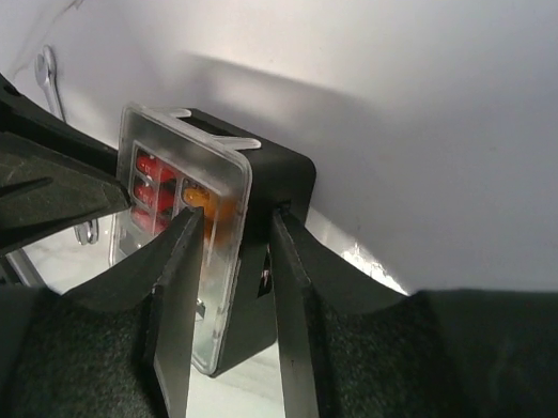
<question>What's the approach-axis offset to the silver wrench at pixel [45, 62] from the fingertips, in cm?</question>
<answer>Something like 20.6 cm.</answer>
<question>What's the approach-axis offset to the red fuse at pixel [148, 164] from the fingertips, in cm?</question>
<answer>Something like 3.3 cm.</answer>
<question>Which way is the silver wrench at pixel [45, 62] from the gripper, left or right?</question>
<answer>Left, judging by the image.</answer>
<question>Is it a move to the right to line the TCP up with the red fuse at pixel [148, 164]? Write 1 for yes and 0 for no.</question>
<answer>0</answer>
